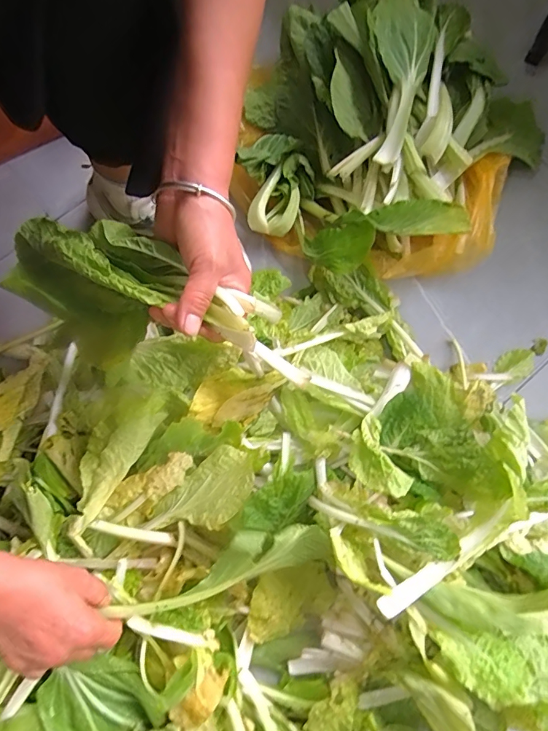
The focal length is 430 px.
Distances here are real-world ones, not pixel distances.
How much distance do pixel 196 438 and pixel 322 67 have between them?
48.2 centimetres

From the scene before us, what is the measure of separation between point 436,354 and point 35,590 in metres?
0.510

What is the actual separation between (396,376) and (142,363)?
30.5cm

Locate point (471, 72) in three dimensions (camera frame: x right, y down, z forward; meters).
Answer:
(0.247, -0.366, 0.541)

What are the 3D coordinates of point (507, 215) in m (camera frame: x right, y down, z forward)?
(0.353, -0.227, 0.656)

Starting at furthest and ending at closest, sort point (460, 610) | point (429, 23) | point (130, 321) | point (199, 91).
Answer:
point (429, 23), point (460, 610), point (130, 321), point (199, 91)

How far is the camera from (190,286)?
31.6cm

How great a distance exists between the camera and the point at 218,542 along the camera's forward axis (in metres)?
0.490

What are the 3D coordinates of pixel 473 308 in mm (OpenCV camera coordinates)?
(285, -81, 619)

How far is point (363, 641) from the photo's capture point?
18.14 inches

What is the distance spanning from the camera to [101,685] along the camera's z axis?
0.417 m

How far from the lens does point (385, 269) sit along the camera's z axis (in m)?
0.574

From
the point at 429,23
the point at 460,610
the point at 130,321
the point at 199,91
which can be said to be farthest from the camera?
the point at 429,23

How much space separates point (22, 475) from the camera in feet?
1.449

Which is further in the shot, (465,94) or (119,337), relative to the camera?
(465,94)

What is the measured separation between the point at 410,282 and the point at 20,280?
1.532 ft

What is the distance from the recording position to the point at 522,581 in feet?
1.488

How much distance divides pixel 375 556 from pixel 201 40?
0.476 meters

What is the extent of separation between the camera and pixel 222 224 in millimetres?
325

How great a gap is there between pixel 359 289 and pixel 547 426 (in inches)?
11.42

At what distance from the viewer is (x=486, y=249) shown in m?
0.542

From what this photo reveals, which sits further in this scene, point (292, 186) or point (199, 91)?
point (292, 186)

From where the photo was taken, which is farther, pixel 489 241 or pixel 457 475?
pixel 489 241
